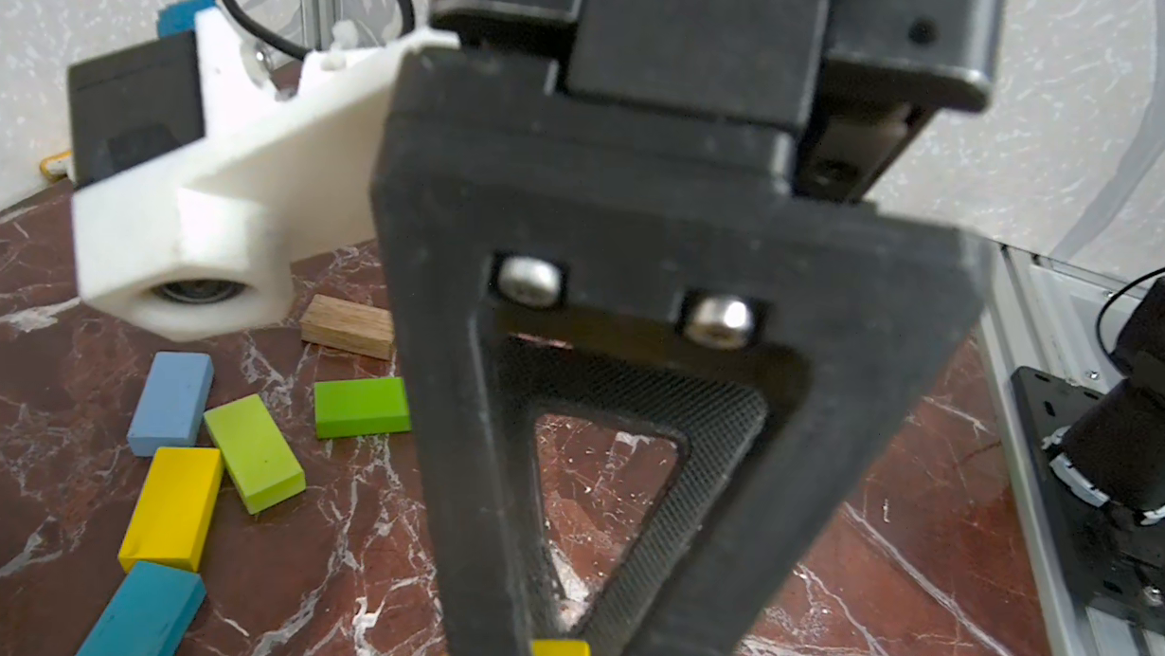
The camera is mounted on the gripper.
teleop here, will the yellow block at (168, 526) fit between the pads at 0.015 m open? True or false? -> False.
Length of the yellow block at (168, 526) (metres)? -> 0.058 m.
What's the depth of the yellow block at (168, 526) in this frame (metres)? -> 0.296 m.
